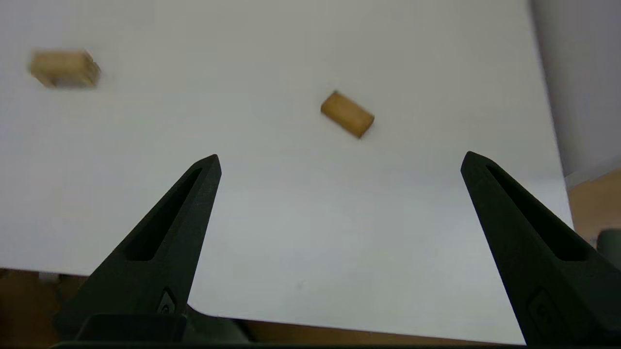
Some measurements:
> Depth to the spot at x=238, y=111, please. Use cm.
About 38.2cm.
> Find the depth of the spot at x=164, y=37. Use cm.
About 40.9cm.
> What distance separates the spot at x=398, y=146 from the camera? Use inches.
About 15.0in.
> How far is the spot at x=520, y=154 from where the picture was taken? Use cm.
About 38.9cm.
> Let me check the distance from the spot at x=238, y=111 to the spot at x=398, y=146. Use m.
About 0.199m.
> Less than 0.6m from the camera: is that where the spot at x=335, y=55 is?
Yep.
